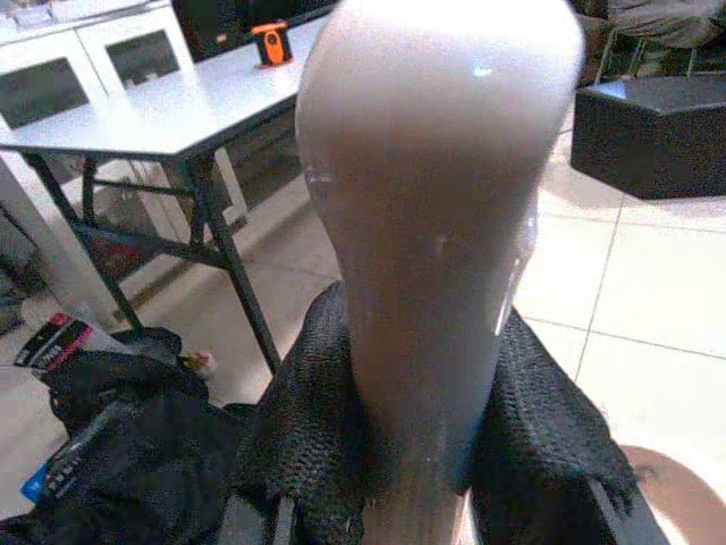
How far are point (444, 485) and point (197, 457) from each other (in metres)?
0.82

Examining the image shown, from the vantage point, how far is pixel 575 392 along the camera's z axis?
0.06 meters

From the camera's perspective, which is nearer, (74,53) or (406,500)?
(406,500)

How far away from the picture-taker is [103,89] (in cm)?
137.9

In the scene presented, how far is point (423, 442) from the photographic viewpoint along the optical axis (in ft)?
0.20

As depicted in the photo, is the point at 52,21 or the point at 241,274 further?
the point at 52,21

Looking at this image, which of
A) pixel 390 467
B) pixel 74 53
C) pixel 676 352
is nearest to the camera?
pixel 390 467

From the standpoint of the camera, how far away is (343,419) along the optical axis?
0.197ft

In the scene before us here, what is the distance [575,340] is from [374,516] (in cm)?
112.3

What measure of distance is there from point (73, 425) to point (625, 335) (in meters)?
1.19

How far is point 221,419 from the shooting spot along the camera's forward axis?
87.7cm

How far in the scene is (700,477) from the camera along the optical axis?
15.41 inches

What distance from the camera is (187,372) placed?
3.641ft

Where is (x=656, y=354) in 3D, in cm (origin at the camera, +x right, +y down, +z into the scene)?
(63.1, 17.1, 100.4)

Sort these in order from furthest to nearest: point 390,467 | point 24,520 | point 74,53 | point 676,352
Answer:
point 74,53, point 676,352, point 24,520, point 390,467

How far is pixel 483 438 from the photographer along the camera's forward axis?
0.07 m

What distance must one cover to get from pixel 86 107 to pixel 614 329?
1.34 m

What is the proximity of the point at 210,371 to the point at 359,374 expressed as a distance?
1239 mm

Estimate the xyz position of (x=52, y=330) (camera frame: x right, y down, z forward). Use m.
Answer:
(-0.618, 0.108, 0.909)

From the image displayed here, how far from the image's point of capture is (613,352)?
103.0cm

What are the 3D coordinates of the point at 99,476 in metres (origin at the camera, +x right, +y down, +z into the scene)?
(-0.456, 0.341, 0.789)

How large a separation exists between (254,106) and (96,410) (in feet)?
2.09

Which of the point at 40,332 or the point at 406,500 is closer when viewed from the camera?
the point at 406,500
